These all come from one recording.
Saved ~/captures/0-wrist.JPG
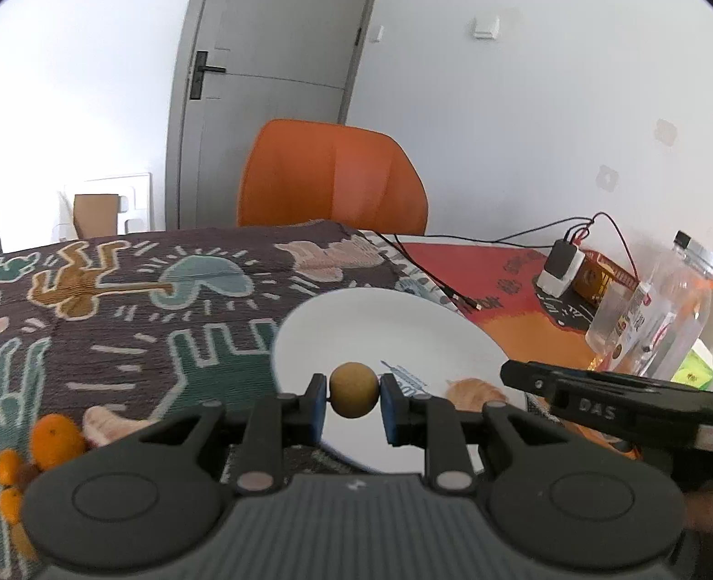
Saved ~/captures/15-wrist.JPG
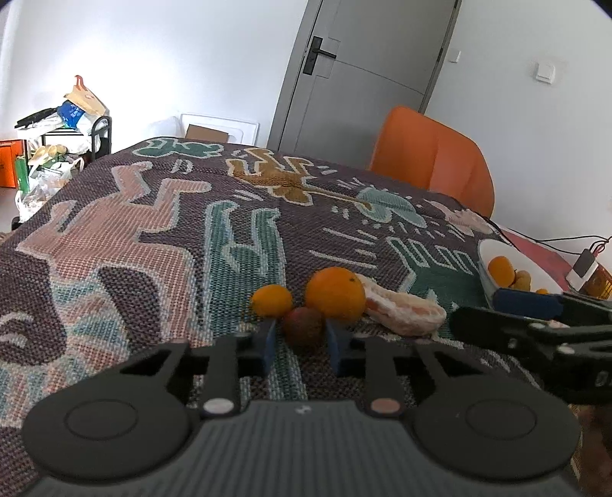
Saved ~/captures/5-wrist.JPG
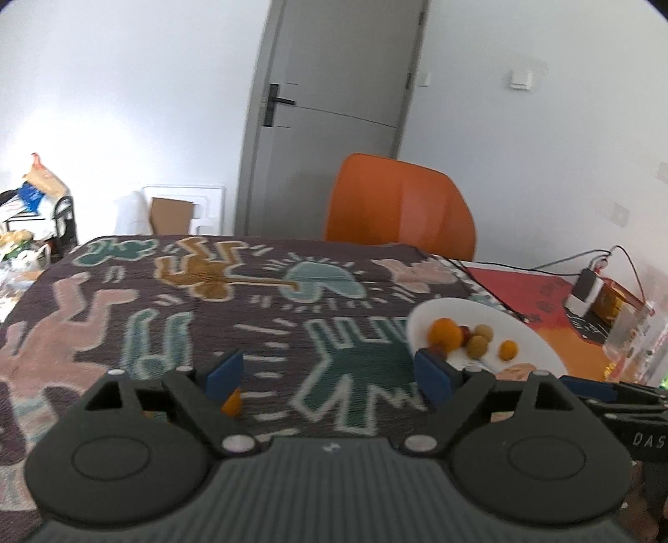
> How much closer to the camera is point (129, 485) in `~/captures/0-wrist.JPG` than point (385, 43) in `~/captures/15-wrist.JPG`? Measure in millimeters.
1209 millimeters.
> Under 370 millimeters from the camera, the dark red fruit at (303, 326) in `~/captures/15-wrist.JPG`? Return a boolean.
True
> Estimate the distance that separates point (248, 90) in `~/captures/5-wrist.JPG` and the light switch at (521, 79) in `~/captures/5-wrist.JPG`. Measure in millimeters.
1265 millimeters.
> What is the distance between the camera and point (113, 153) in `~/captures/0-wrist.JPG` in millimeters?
1164 millimeters.
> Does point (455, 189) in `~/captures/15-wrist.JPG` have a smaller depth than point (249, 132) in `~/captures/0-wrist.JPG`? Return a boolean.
True
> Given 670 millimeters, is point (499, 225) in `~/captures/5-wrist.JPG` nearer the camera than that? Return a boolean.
False
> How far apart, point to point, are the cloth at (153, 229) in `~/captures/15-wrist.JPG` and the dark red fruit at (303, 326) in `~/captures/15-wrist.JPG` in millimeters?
148 millimeters.
